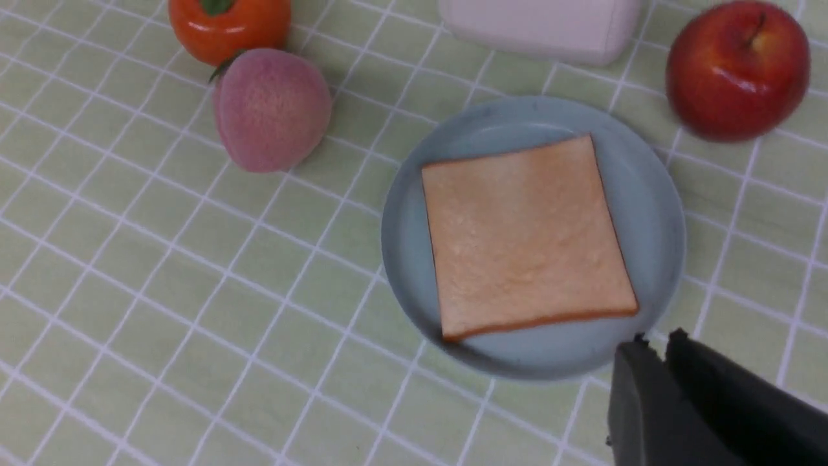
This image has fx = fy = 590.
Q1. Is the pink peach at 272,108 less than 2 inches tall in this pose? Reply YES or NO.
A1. NO

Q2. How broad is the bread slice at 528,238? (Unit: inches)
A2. 4.3

